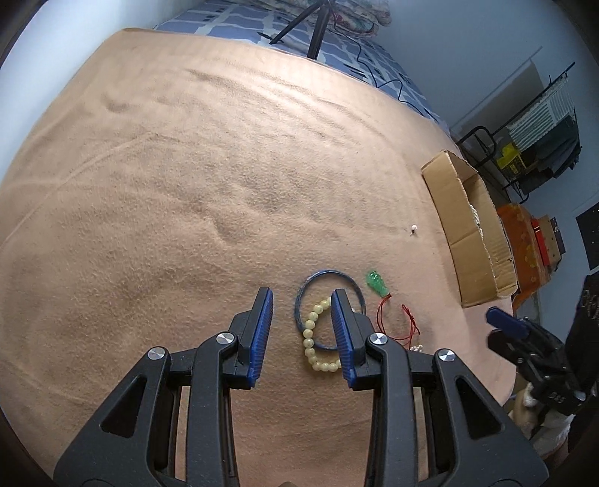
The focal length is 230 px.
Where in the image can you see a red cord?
(393, 318)

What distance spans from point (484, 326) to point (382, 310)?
0.900 ft

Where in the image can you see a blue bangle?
(326, 275)

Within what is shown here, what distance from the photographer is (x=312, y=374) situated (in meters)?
0.163

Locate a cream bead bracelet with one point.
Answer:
(309,337)

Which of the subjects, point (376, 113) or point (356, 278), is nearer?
point (356, 278)

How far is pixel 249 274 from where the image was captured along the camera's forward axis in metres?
0.175

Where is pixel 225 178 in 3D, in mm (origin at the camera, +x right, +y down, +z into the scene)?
(-67, -53, 200)

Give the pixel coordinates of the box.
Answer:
(468, 232)

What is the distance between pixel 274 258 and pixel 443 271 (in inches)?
9.51

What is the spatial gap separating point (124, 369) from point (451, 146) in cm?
80.9

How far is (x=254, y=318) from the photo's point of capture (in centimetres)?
9.4

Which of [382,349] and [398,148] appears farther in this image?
[398,148]

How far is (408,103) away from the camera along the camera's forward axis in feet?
1.846

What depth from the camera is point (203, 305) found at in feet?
0.499

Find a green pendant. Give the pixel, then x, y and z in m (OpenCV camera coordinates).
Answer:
(376, 283), at (0.076, 0.046, 0.220)

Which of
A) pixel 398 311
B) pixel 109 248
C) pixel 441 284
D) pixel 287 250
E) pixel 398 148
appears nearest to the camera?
pixel 109 248

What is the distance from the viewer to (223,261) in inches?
6.72

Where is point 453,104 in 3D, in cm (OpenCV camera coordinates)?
(137.8, -119.1, 149.3)

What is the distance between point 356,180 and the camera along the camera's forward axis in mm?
273

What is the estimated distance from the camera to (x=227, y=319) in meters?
0.155

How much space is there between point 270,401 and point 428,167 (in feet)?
1.316
